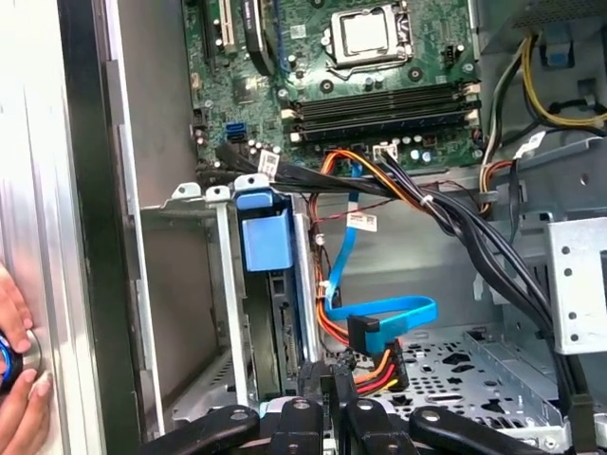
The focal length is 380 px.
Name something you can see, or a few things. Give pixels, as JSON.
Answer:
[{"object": "blue flat cable", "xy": [391, 321]}]

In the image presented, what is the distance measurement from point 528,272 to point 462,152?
0.132 metres

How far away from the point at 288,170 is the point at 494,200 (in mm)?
156

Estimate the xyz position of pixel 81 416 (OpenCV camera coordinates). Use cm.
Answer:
(-21.9, 18.2, 36.8)

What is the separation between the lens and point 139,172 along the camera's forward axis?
0.233m

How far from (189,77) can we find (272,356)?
26.3 cm

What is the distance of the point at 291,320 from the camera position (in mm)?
194

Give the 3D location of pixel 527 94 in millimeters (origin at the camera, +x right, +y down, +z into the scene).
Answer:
(172, -106, 283)

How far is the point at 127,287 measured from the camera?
17.9cm

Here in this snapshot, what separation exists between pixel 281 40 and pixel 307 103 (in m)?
0.060

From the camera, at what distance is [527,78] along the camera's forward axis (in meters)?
0.283

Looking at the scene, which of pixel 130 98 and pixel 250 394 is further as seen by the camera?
pixel 130 98

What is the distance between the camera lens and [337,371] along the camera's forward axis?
0.143 meters

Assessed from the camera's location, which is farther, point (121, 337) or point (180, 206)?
point (180, 206)

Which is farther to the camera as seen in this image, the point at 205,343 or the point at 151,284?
the point at 205,343

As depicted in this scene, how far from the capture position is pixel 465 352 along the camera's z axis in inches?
11.59

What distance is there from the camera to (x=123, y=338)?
0.580 feet

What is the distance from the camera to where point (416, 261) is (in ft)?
1.097
